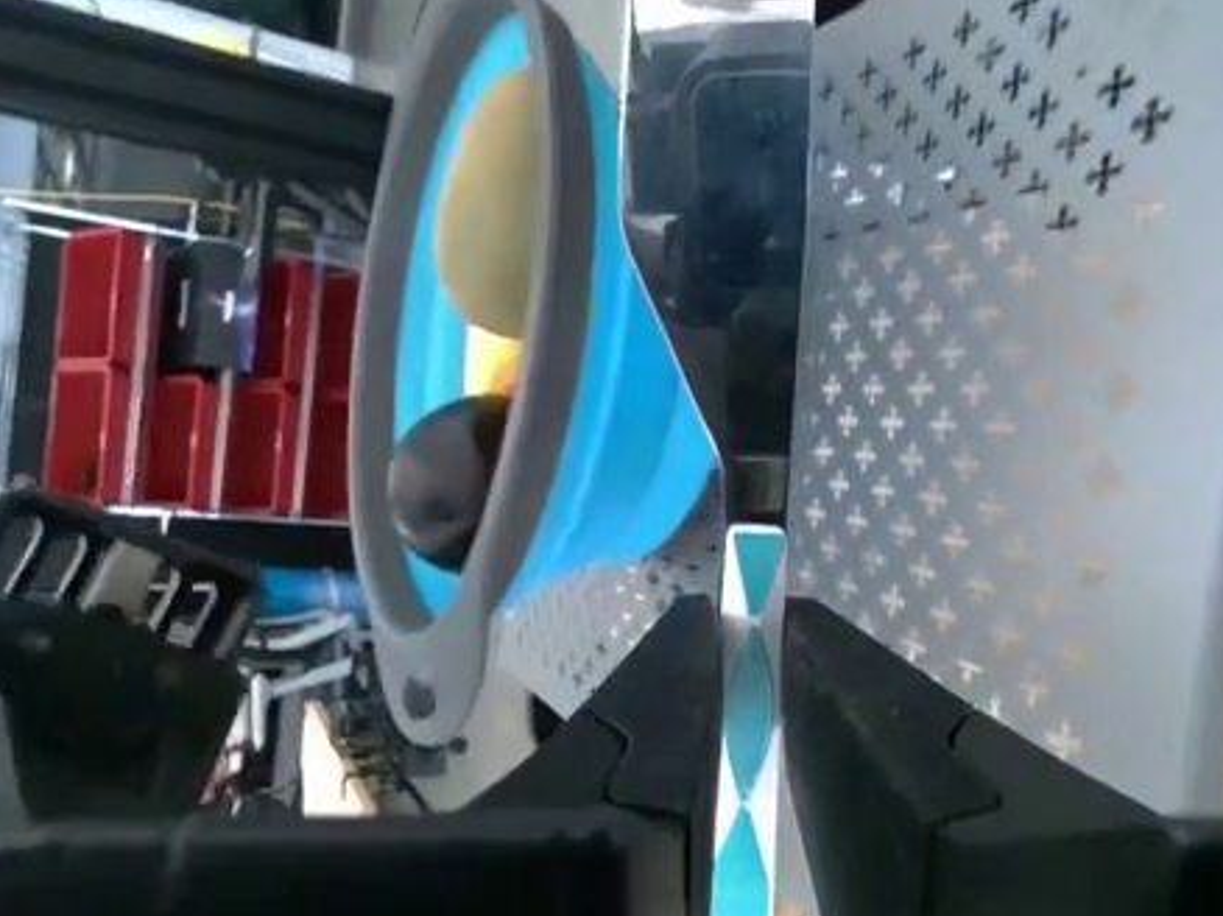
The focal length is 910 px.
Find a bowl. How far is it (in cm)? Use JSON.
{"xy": [604, 397], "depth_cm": 20.7}
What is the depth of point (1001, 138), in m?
0.189
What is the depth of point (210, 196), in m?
4.025
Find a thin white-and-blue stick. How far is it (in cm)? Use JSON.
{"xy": [744, 649], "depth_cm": 10.1}
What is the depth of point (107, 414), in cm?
374.9
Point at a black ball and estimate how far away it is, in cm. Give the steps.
Location: (439, 478)
Opposite edges: (420, 554), (459, 399)
Size in the image = √((459 − 420)² + (554 − 399)²) = 160 px
Real size ≈ 4.9 cm
Distance from the camera = focal length × real size / size in the image = 910 × 4.9 / 160 = 27.9 cm
